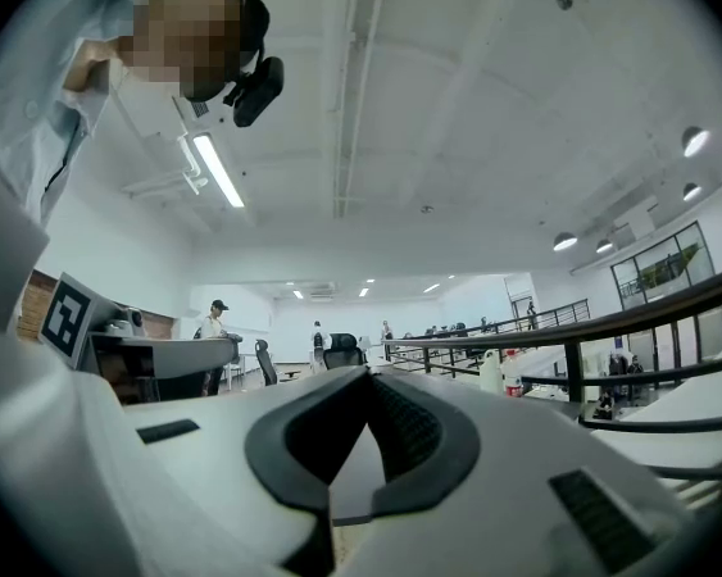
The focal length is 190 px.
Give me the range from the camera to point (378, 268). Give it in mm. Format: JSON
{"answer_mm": 3706}
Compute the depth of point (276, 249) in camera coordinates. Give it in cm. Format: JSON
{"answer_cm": 353.0}
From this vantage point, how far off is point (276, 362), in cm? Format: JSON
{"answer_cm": 493.2}
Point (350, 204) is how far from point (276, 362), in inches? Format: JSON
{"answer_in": 174.9}
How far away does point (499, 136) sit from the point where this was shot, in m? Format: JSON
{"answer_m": 2.101}
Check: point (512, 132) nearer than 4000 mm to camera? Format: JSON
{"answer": true}
